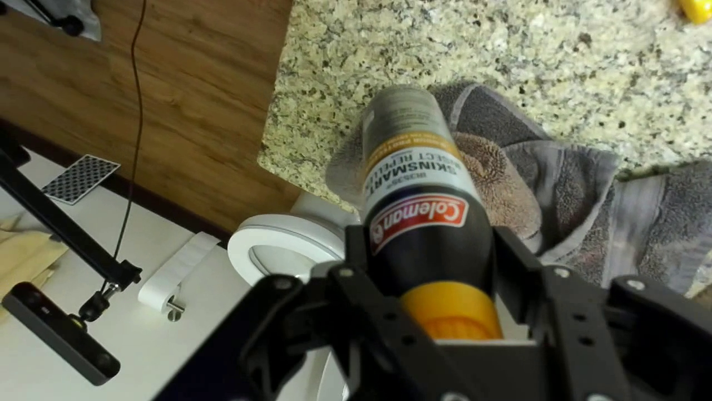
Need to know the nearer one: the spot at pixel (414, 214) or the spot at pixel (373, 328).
The spot at pixel (373, 328) is closer to the camera.

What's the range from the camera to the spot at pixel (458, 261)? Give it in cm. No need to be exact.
I'd estimate 13 cm.

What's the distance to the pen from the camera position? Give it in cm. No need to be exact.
I don't see any pen in this image.

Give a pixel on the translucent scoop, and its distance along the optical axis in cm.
This photo doesn't show any translucent scoop.

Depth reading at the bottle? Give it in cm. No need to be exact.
That's 17 cm.

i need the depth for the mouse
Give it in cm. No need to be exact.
This photo doesn't show any mouse.

